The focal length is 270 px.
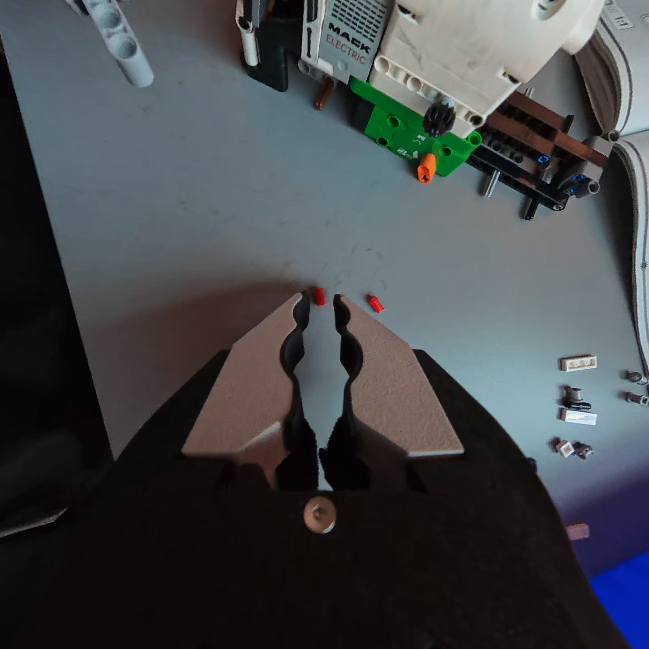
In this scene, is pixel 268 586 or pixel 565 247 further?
pixel 565 247

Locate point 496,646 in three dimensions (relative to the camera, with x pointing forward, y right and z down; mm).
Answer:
(36, 23, 43)

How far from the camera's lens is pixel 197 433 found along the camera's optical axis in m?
0.07

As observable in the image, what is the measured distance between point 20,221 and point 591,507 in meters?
0.39

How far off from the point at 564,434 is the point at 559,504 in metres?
0.05

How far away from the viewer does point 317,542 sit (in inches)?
1.81

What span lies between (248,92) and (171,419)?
0.17 meters

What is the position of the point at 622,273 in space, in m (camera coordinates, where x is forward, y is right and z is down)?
(0.189, 0.205, -0.035)

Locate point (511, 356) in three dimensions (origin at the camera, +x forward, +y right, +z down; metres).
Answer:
(0.178, 0.122, 0.021)

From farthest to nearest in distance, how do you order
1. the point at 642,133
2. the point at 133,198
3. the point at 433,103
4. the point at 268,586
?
the point at 642,133 → the point at 133,198 → the point at 433,103 → the point at 268,586

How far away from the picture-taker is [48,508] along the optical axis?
0.19 m

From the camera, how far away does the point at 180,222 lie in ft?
0.49

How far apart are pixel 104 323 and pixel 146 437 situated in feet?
0.36

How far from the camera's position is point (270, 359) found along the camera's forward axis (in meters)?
0.09

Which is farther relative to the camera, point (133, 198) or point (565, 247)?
point (565, 247)

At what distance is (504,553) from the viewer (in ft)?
0.15

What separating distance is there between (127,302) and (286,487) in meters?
0.13

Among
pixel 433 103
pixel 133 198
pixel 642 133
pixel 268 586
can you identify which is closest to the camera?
pixel 268 586

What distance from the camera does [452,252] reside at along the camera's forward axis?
0.562ft

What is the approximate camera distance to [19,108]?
5.58 inches

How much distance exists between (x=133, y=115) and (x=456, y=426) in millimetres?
205

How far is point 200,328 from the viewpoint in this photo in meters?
0.15

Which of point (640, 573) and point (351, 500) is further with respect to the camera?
point (640, 573)
